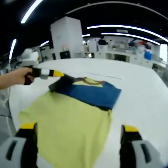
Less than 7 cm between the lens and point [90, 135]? No.
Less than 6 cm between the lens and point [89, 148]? No.
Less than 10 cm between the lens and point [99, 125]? No.
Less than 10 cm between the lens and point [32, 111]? No.
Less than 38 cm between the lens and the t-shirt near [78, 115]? Yes.
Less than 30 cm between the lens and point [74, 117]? Yes.
